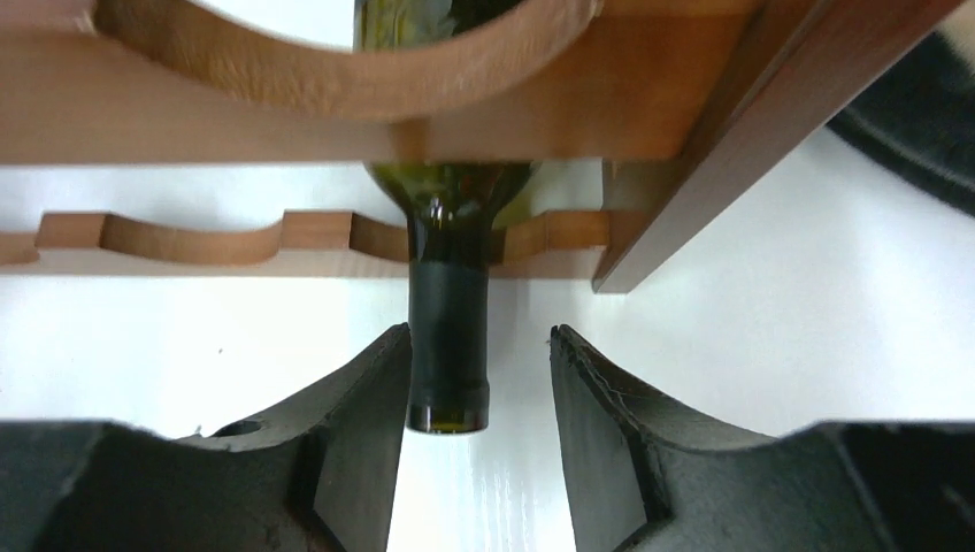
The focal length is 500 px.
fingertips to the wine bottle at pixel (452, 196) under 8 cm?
Yes
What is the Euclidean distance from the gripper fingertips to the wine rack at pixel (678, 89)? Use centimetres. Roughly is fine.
9 cm
